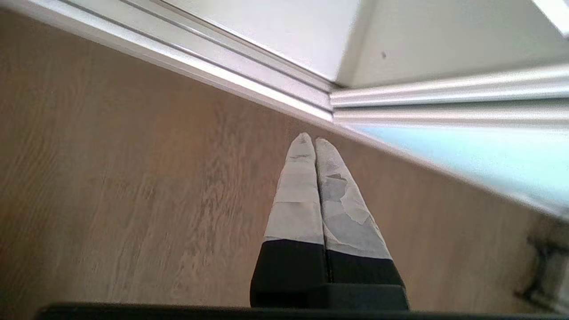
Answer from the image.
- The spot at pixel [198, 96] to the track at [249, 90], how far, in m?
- 0.117 m
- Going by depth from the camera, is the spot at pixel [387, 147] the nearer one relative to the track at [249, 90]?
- no
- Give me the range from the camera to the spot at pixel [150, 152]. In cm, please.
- 61.3 cm
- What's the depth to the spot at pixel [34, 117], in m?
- 0.518 m
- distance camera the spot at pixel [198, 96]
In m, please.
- 0.641 m
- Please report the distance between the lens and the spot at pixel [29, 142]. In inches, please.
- 20.5 in
